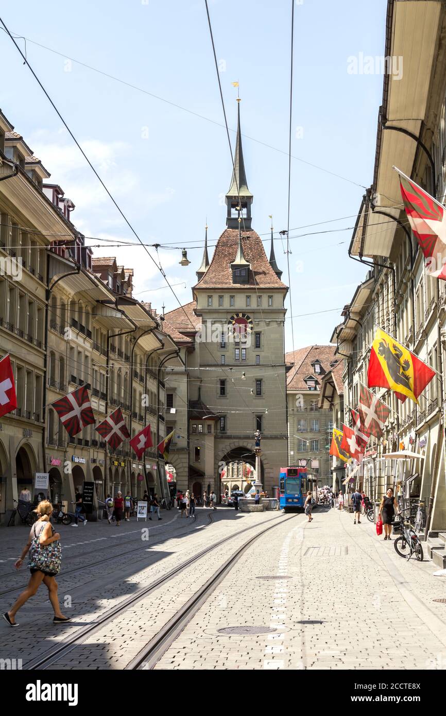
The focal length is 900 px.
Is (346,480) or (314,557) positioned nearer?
(314,557)

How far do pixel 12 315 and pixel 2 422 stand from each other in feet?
15.4

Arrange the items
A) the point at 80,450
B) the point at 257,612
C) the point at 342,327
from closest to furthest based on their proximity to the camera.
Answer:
1. the point at 257,612
2. the point at 80,450
3. the point at 342,327

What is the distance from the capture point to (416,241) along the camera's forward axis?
32562 mm

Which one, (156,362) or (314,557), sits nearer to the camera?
(314,557)

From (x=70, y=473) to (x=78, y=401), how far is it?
1084cm

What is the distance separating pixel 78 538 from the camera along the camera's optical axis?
29.1 m

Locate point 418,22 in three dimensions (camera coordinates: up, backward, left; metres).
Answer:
(7.94, -21.38, -4.64)

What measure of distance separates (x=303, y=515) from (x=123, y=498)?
13433 mm

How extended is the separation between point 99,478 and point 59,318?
1163cm

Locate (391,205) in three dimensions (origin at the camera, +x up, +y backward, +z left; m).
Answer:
(5.59, -33.22, -6.20)

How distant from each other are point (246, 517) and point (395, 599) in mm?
39853

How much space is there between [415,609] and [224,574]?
5994 mm

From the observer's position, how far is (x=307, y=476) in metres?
66.7

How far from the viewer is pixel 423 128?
27.2 meters

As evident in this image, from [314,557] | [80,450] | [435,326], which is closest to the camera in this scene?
[314,557]

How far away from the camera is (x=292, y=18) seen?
16.6 m

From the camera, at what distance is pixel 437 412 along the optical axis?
27.2m

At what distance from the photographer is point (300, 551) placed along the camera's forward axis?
957 inches

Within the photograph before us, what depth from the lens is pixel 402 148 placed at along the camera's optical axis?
29.1m

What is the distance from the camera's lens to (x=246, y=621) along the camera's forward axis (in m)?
11.1

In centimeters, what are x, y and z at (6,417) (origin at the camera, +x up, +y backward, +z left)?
(-226, -3428, 820)

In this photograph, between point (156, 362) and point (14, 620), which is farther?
point (156, 362)
